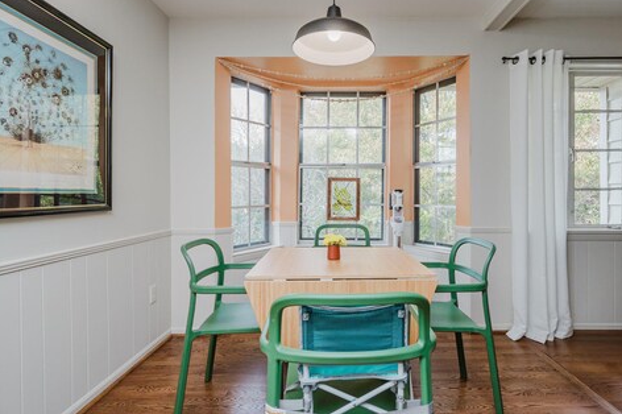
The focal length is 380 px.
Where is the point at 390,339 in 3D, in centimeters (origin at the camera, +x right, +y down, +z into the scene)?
(23, 38, 110)

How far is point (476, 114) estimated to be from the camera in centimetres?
279

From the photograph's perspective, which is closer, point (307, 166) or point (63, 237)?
point (63, 237)

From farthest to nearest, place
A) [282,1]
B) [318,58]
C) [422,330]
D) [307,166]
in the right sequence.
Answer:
[307,166]
[282,1]
[318,58]
[422,330]

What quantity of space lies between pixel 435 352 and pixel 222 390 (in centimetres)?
137

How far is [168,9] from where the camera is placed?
2.79 metres

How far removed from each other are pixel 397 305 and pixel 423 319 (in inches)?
3.6

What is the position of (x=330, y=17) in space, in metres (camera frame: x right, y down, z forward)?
(0.09, -0.85, 1.67)

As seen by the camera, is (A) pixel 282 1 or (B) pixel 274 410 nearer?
(B) pixel 274 410

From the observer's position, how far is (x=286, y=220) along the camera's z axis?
365 cm

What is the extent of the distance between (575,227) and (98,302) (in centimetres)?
331

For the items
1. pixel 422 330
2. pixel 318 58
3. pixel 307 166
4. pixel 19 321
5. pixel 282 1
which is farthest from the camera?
pixel 307 166

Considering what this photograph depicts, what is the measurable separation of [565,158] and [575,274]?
91cm

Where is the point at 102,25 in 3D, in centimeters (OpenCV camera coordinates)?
(-114, -100, 212)

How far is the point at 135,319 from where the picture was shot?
250 cm

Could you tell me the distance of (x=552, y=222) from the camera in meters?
2.68

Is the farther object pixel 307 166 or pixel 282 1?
pixel 307 166

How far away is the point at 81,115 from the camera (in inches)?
76.4

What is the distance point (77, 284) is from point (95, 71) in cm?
108

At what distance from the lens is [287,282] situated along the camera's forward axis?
1.60m

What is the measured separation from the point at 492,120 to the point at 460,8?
2.78 feet

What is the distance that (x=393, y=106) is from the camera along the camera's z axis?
358cm

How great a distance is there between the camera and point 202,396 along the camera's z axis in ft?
6.95
